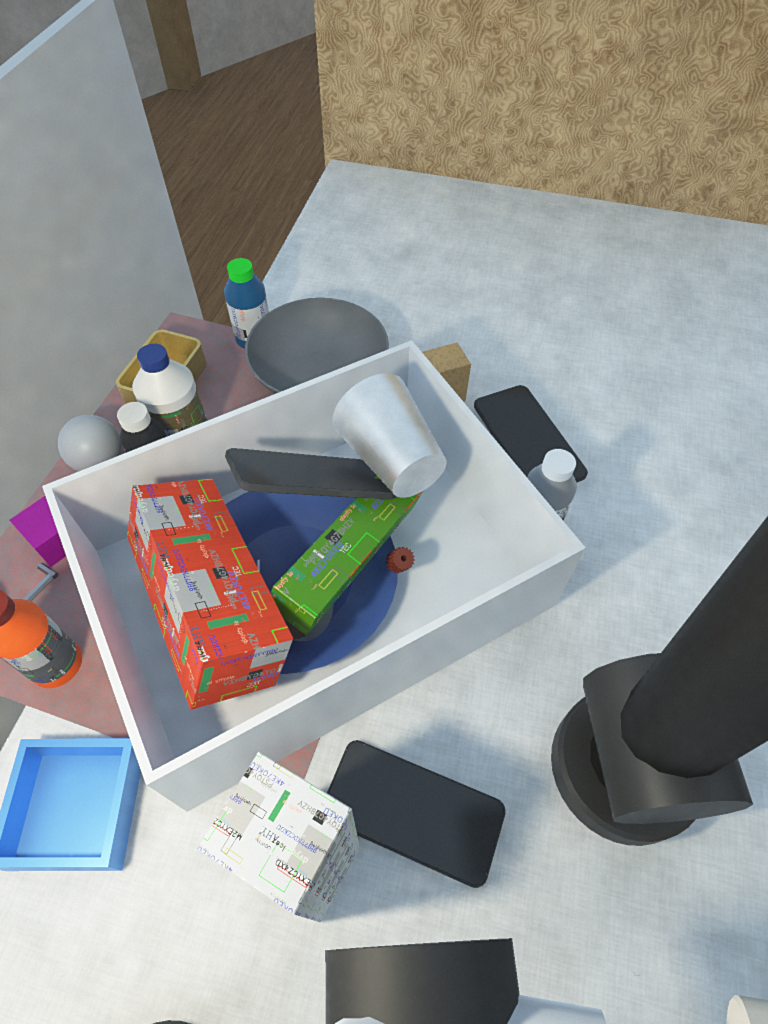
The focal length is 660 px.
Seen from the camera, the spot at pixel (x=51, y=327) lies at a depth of 106 centimeters.
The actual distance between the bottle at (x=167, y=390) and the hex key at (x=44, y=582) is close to 24 centimeters.
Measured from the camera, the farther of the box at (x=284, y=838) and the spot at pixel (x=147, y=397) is the spot at pixel (x=147, y=397).
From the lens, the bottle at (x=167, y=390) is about 70 centimeters away.
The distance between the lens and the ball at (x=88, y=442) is 72 centimeters.
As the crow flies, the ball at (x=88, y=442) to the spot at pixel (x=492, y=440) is 43 centimeters.
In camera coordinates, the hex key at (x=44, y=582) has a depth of 69 centimeters.
